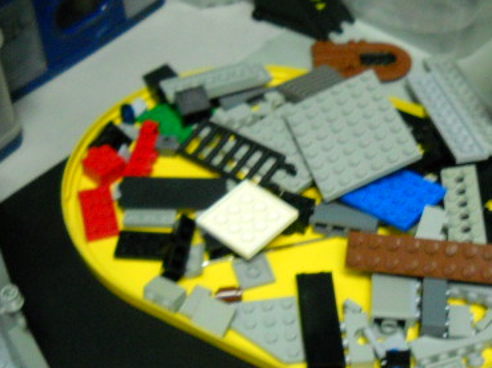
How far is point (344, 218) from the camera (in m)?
0.449
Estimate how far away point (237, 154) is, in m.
0.470
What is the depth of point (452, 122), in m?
0.496
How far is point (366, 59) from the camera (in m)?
0.524
